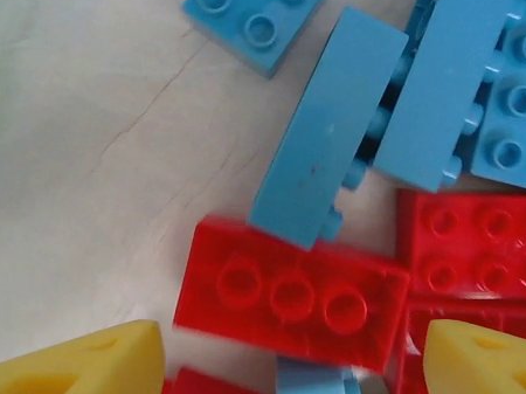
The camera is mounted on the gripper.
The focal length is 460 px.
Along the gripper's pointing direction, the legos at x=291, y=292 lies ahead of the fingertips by 0.04 m.
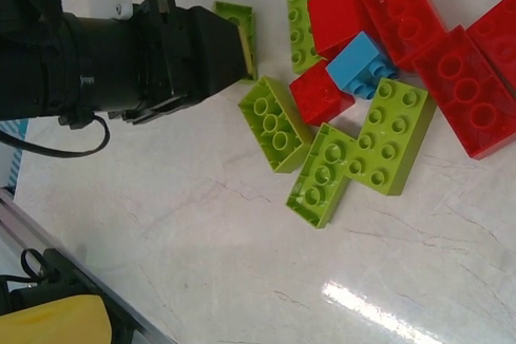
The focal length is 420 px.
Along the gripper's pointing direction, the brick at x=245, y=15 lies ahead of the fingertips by 0.28 m.
